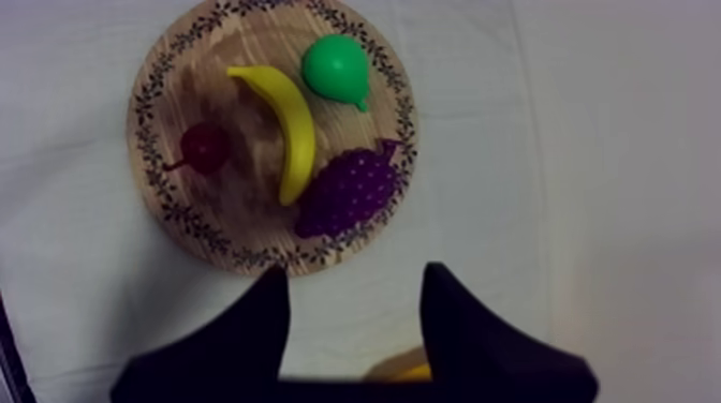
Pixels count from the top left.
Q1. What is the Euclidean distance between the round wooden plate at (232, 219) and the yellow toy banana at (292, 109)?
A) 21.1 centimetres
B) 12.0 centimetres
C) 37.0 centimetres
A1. B

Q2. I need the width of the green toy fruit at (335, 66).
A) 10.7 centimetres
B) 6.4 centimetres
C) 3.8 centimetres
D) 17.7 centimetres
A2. B

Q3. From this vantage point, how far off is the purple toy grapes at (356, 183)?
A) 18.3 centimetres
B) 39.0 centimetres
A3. B

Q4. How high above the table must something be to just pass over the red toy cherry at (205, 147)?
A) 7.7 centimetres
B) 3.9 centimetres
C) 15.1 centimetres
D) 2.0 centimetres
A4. B

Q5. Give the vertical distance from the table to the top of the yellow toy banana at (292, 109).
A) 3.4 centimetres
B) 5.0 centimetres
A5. A

